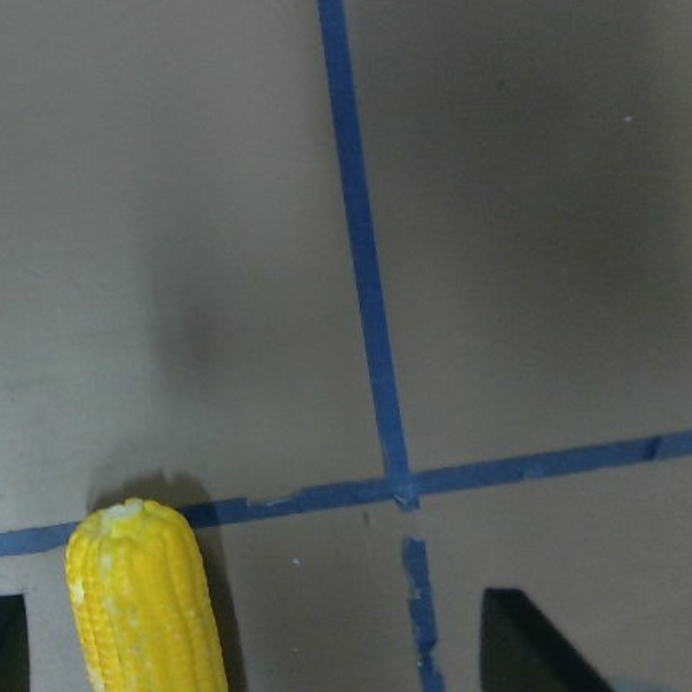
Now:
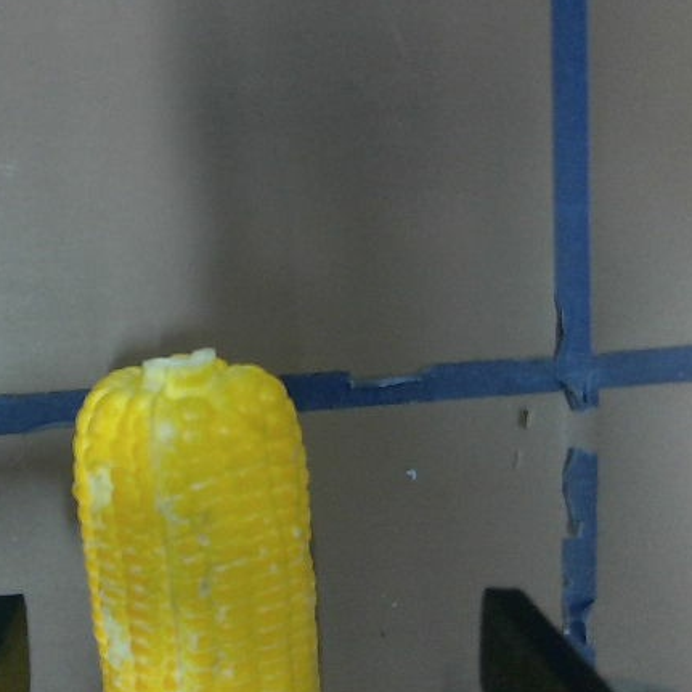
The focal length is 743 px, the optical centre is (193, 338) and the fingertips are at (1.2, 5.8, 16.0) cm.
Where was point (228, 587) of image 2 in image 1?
[150, 648]
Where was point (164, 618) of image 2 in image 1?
[117, 668]
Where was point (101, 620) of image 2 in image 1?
[89, 669]
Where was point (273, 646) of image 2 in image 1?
[185, 681]
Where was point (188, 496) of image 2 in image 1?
[122, 597]
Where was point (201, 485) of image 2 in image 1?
[128, 590]
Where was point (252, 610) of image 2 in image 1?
[168, 661]
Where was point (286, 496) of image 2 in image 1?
[183, 592]
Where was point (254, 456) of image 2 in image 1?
[160, 570]
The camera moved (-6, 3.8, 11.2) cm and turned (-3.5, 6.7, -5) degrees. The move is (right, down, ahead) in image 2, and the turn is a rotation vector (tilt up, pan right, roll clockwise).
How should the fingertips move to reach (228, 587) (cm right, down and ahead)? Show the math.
Same point in image 1: (150, 648)
Lens distortion: small
Without the rotation = (150, 648) rotated by (3.5, -6.7, 5) degrees = (39, 592)
Shift in x = 39 - 228 = -189 px
Pixels from centre = 39 - 193 = -154 px
Depth = (focal length * move right - pixels from centre * move ahead) / shift = (743 * (-6) - (-154) * 11.2) / (-189) = (-4458 - (-1724.8)) / (-189) = -2733.2 / (-189) = 14.5 cm
Right of the camera = (x - centre x) * depth / focal length = (228 - 193) * 14.5 / 743 = 0.7 cm
Down from the camera = (y - centre y) * depth / focal length = (587 - 338) * 14.5 / 743 = 4.9 cm
Offset = (right, down, depth) - fingertips = (0.7, 4.9, 14.5) - (1.2, 5.8, 16.0) = (-0.5, -0.9, -1.5) cm
Between the fingers? maybe
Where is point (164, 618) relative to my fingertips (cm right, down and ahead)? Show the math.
Same point in image 1: (117, 668)
Lens distortion: small
Without the rotation = (117, 668) rotated by (3.5, -6.7, 5) degrees = (4, 610)
Shift in x = 4 - 164 = -160 px
Pixels from centre = 4 - 193 = -189 px
Depth = (focal length * move right - pixels from centre * move ahead) / shift = (743 * (-6) - (-189) * 11.2) / (-160) = (-4458 - (-2116.8)) / (-160) = -2341.2 / (-160) = 14.6 cm
Right of the camera = (x - centre x) * depth / focal length = (164 - 193) * 14.6 / 743 = -0.6 cm
Down from the camera = (y - centre y) * depth / focal length = (618 - 338) * 14.6 / 743 = 5.5 cm
Offset = (right, down, depth) - fingertips = (-0.6, 5.5, 14.6) - (1.2, 5.8, 16.0) = (-1.8, -0.3, -1.4) cm
Between the fingers? yes
